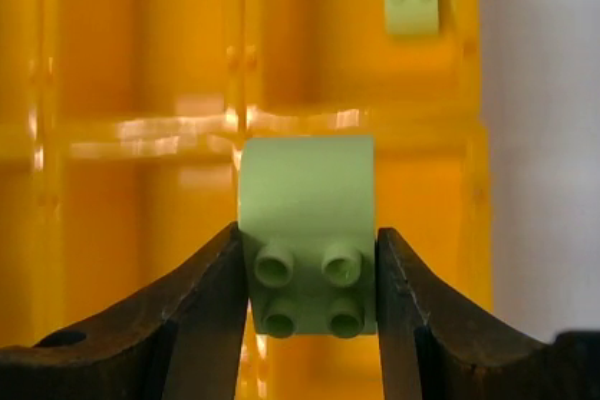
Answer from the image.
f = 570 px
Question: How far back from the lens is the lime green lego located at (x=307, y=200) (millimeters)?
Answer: Its depth is about 133mm.

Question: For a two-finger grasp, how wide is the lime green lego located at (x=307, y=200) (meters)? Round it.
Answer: Close to 0.03m.

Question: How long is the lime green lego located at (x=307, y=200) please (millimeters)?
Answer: It's 48mm long.

